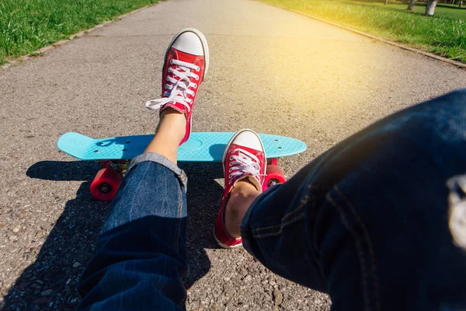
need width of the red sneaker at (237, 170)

around 8.2 cm

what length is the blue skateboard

around 52.3 cm

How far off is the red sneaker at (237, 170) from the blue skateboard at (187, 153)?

around 12.5 cm

